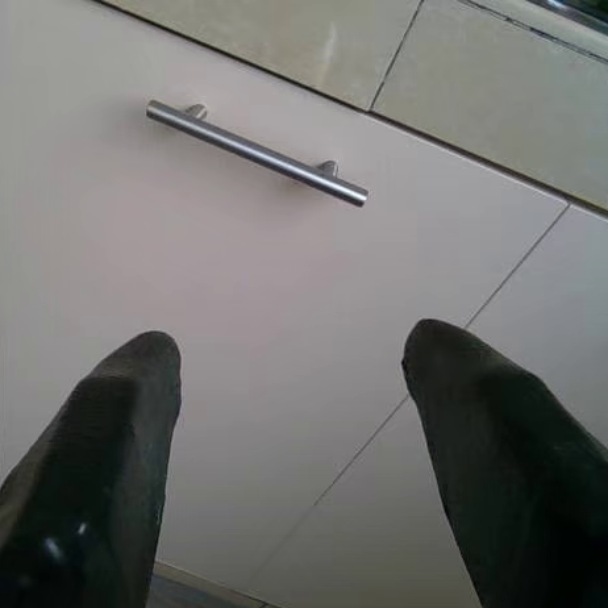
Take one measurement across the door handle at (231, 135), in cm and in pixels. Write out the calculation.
Actual size ~ 14.8 cm
Edges: (150, 100), (367, 194)
Apparent size = sqrt((367 - 150)**2 + (194 - 100)**2) = 236 px
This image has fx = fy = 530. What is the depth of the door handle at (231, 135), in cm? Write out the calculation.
Distance = focal length * actual size / apparent size = 530 * 14.8 / 236 = 33.2 cm
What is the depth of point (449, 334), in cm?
9.4
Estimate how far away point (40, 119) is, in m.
0.384
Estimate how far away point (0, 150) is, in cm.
41.0
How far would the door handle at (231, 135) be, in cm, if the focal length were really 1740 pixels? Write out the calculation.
Distance = focal length * actual size / apparent size = 1740 * 14.8 / 236 = 109.1 cm
